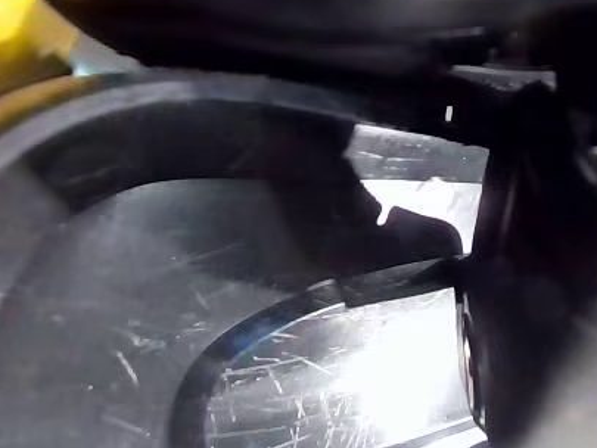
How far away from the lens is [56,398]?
6.8cm

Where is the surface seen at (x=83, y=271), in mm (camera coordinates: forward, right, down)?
(64, -28, 6)

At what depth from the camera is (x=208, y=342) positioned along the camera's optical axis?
0.08m

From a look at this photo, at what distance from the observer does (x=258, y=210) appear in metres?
0.07

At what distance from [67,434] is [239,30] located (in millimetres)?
62

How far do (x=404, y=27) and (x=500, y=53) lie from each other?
1.3 centimetres

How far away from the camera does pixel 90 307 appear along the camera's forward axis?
0.07 metres

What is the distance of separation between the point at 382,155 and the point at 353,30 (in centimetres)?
2.5

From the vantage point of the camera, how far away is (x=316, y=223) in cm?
7.6

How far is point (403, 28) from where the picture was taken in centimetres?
4.2

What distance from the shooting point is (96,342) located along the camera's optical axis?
69 millimetres

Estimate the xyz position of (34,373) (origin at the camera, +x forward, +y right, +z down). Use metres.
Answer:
(0.064, -0.034, 0.019)

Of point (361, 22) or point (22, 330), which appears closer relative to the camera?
point (361, 22)

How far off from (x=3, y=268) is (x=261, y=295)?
0.04 m

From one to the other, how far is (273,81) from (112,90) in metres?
0.02

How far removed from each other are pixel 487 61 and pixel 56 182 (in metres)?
0.05

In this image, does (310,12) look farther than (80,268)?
No

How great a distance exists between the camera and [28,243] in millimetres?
57

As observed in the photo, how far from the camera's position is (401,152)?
2.56 inches

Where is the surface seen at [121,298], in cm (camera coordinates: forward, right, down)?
(7.0, -2.5, 1.1)
